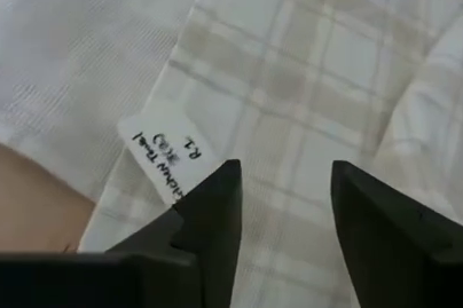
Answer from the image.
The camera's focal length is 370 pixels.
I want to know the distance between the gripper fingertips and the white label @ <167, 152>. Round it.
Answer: 3 inches.
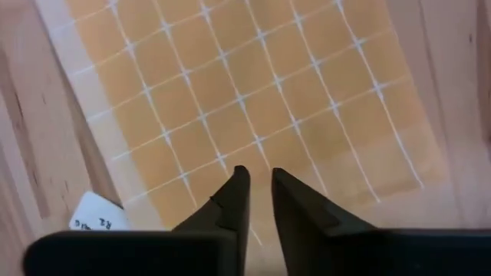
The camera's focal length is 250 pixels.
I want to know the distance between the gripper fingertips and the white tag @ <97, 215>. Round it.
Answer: 6 inches.
